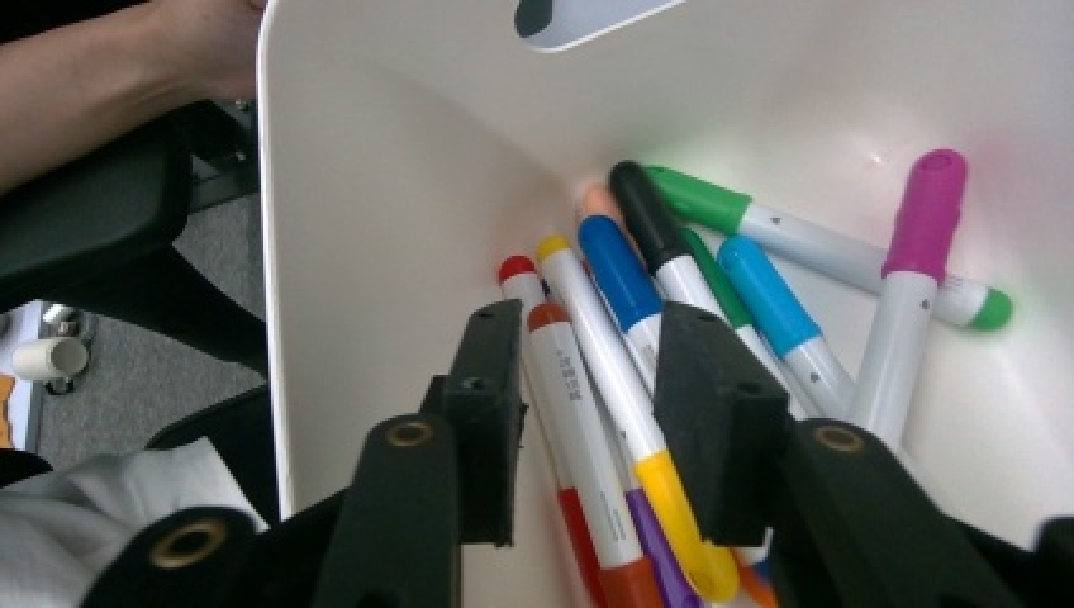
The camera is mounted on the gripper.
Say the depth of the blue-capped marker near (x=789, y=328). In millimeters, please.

It's about 187 millimeters away.

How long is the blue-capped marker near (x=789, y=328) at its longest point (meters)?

0.070 meters, roughly.

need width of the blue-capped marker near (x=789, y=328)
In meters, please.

0.015 meters, roughly.

